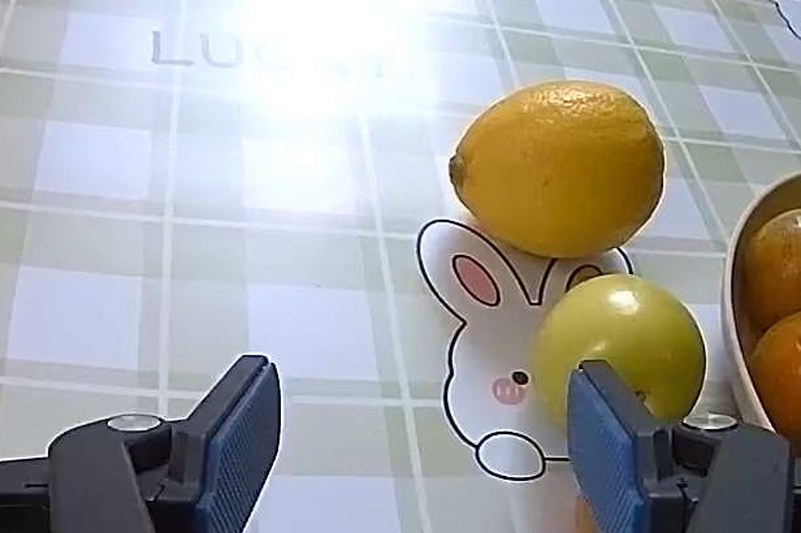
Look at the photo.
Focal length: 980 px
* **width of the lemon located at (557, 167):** 0.064 m
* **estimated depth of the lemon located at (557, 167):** 0.274 m
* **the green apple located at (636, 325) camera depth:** 0.237 m
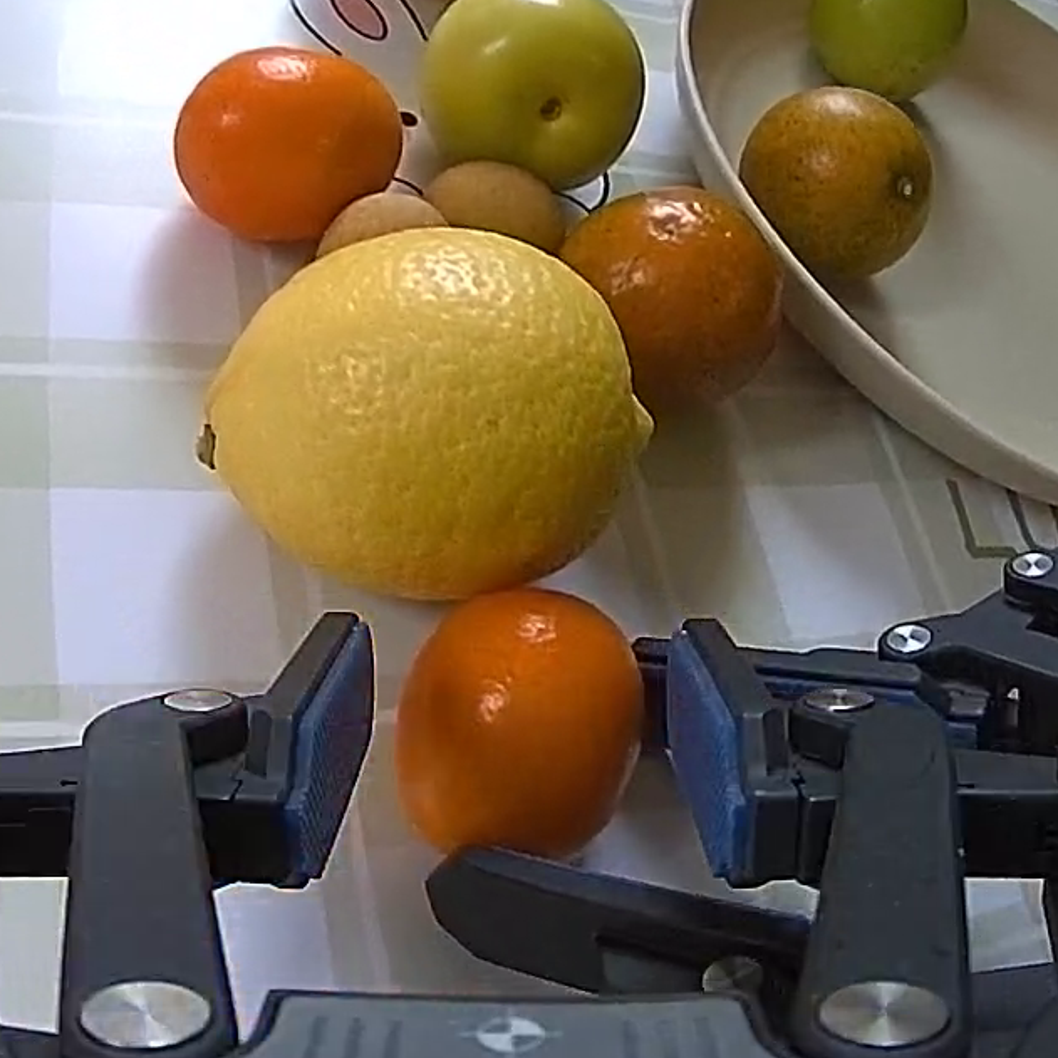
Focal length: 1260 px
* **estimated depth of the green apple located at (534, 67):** 0.235 m
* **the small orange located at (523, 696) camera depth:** 0.154 m
